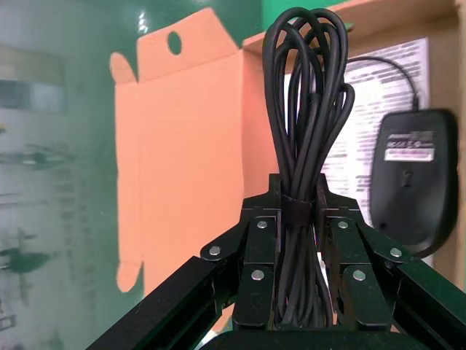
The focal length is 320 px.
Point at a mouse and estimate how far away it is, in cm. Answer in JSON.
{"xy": [413, 182], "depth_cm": 21.0}
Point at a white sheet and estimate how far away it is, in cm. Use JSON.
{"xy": [378, 88], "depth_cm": 24.2}
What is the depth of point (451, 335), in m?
0.09
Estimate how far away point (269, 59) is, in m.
0.14
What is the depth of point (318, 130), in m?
0.14
